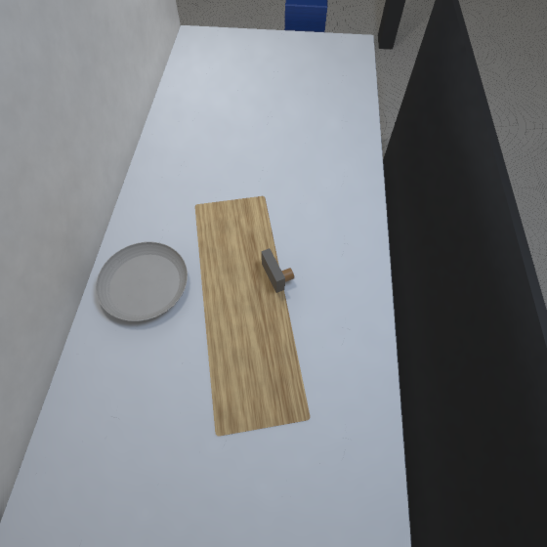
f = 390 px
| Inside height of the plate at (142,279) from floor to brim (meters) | 0.025 m |
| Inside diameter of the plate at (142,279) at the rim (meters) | 0.231 m |
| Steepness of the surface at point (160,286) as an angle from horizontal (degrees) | 0 degrees |
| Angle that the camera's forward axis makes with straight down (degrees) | 30 degrees |
